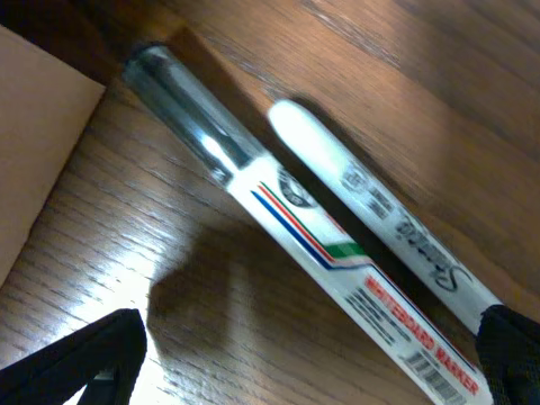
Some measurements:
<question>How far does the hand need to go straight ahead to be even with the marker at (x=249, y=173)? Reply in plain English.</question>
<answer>The approach-axis offset between the TCP and the marker at (x=249, y=173) is 1.2 centimeters.</answer>
